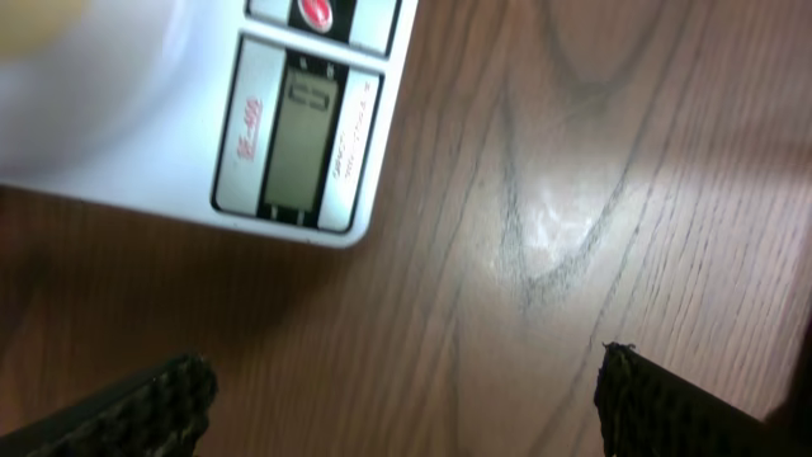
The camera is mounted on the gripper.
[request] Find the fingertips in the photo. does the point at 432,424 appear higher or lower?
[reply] Lower.
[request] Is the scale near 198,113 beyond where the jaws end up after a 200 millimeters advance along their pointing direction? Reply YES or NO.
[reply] NO.
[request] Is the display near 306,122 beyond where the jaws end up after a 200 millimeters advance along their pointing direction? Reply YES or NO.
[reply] NO.
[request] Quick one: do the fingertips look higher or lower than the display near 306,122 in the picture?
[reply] Lower.
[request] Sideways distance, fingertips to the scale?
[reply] Left: 77 millimeters.
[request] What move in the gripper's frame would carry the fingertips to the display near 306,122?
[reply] Left: 39 millimeters; up: 39 millimeters; forward: 93 millimeters.
